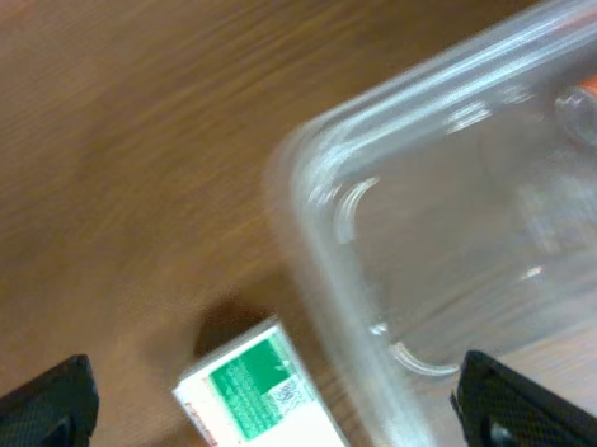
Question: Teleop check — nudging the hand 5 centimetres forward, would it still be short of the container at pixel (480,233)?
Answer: Yes

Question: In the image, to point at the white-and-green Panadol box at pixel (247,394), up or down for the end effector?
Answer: down

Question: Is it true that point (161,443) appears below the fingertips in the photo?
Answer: Yes

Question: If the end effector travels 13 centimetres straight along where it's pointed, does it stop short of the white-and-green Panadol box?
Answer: No

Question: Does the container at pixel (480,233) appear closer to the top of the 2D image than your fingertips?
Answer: Yes

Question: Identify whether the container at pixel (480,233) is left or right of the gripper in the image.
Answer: right

